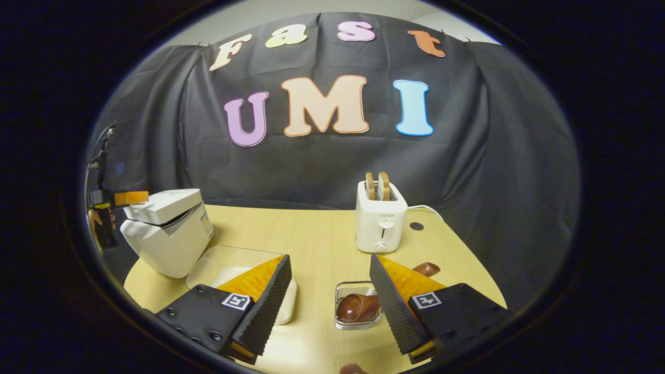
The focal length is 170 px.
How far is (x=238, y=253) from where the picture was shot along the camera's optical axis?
33.0 centimetres

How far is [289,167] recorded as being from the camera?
0.764 meters

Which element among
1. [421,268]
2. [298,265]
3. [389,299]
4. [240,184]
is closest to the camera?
[389,299]

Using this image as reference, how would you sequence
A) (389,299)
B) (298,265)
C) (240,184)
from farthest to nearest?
(240,184) → (298,265) → (389,299)

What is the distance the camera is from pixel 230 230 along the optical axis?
52.8 centimetres

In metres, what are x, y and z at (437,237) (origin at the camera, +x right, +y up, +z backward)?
(0.359, -0.178, -0.472)

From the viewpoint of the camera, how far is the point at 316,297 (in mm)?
296

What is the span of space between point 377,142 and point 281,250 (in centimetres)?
60.8

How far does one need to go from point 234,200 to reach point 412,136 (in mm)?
991

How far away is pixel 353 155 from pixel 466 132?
58.2 centimetres

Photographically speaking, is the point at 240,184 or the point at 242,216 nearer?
the point at 242,216

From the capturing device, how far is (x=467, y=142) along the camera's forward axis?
562 millimetres

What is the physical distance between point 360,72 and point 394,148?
1.418ft

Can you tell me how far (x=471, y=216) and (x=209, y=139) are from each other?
148.1 cm

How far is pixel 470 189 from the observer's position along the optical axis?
0.630 metres

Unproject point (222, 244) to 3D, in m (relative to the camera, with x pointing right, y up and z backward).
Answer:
(-0.366, -0.203, -0.448)

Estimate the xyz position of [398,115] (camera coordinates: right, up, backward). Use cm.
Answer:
(28.9, 37.6, -62.3)

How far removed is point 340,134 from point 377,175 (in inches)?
10.36

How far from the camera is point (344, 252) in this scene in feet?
1.481

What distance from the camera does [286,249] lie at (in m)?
0.457

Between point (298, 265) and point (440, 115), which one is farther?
point (440, 115)

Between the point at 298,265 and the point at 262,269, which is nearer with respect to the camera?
the point at 262,269

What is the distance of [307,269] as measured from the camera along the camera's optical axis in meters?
0.386
